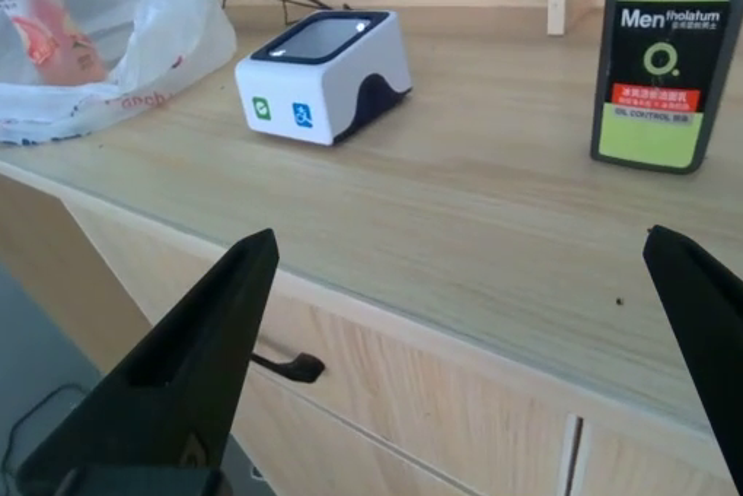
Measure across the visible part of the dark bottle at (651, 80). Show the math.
Physical span ≈ 6.0 cm
Edges: (599, 75), (723, 88)
Span in pixels = √((723 − 599)² + (88 − 75)²) = 125 px
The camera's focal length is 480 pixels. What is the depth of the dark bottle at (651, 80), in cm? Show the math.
Distance = focal length × physical span ÷ span in pixels = 480 × 6.0 ÷ 125 = 23.0 cm
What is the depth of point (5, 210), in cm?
91.6
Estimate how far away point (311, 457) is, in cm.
45.9
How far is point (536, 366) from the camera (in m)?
0.18
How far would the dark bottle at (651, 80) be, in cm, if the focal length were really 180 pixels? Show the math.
Distance = focal length × physical span ÷ span in pixels = 180 × 6.0 ÷ 125 = 8.6 cm
